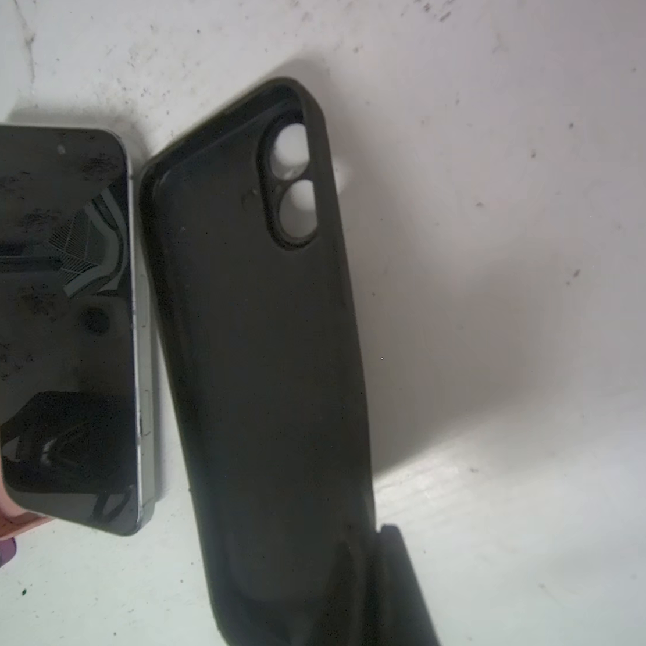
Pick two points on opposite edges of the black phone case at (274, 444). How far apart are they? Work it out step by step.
Actual span ≈ 12.8 cm
Endpoints: (223, 110), (305, 641)
Span in the image = √((305 − 223)² + (641 − 110)²) = 537 px
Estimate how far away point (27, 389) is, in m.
0.16
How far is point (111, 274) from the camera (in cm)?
14.1
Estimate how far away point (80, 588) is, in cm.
20.0
